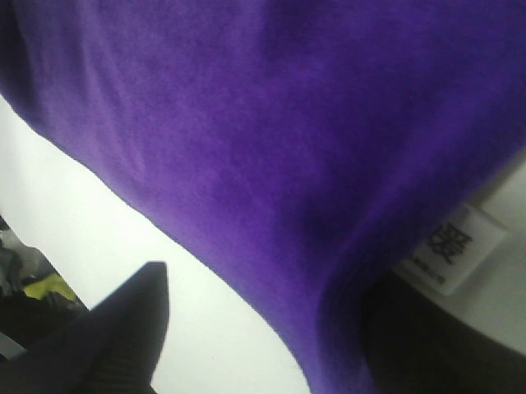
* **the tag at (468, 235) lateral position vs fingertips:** right by 4.3 centimeters
